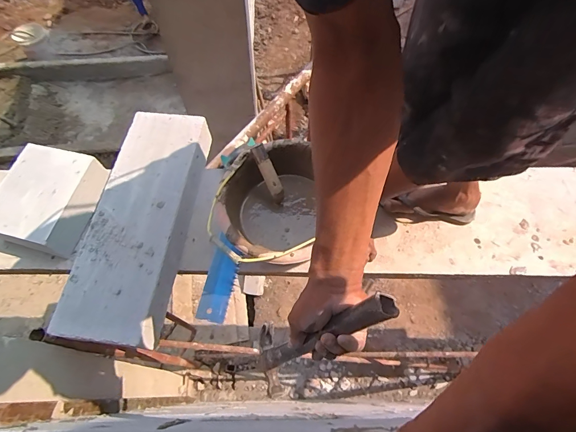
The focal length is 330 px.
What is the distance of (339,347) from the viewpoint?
361mm

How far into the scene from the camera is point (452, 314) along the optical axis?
83.18 inches

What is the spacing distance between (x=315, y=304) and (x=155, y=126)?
712 mm

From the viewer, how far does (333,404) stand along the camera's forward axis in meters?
1.860

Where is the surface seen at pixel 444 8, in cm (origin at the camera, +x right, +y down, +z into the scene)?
(20.2, -26.9, 44.1)

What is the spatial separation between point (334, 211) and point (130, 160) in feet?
2.164

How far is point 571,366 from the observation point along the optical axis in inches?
7.19

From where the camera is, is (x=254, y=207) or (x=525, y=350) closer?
(x=525, y=350)

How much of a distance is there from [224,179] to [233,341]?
63.05 inches

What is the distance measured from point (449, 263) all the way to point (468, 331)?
161.1cm

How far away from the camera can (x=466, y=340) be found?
2076 mm

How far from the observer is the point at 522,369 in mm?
203

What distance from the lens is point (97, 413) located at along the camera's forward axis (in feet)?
2.698

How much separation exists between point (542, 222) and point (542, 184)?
0.104 meters

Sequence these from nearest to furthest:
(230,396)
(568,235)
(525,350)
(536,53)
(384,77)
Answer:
(525,350), (384,77), (536,53), (568,235), (230,396)

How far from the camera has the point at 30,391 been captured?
2.169 ft

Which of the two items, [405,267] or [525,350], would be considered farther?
[405,267]

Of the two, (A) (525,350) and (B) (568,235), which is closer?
(A) (525,350)

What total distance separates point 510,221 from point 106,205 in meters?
0.968

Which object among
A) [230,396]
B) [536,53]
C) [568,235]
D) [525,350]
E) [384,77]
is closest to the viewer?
[525,350]

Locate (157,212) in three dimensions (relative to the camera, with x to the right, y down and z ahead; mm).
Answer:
(-300, -7, 754)

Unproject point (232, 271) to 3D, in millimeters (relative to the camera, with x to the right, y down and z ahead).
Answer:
(-134, 131, 786)

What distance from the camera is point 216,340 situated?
203.5 cm
